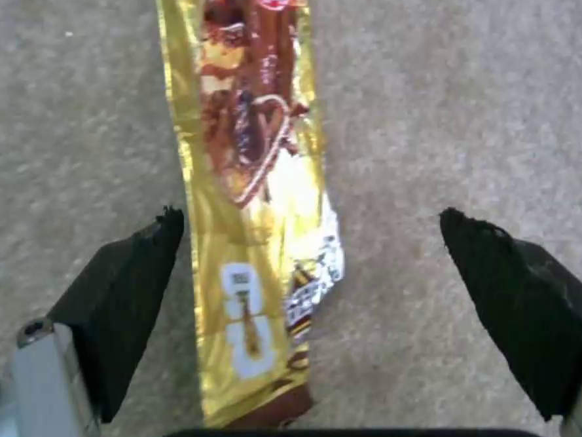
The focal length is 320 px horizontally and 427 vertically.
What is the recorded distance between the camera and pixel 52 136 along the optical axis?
0.12 metres

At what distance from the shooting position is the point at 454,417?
158mm

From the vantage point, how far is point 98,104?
0.12 meters

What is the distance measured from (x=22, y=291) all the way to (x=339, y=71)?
0.15m

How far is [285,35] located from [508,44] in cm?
15.7

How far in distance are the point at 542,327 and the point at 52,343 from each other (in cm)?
11.1

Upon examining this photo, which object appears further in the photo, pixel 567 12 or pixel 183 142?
pixel 567 12

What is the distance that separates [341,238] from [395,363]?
0.170 ft

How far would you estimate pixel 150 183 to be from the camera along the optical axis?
125mm

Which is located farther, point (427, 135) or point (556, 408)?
point (427, 135)

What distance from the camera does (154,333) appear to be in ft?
0.39

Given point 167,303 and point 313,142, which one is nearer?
point 167,303

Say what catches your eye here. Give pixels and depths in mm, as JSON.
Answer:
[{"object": "wrapper", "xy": [256, 201], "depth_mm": 131}]

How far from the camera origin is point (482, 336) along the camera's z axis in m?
0.17

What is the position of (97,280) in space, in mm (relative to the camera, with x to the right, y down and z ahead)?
(-49, 12, 79)

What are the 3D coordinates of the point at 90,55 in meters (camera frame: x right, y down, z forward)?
(-0.078, -0.048, 0.123)

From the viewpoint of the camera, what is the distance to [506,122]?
199 mm

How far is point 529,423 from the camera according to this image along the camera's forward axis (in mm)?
174
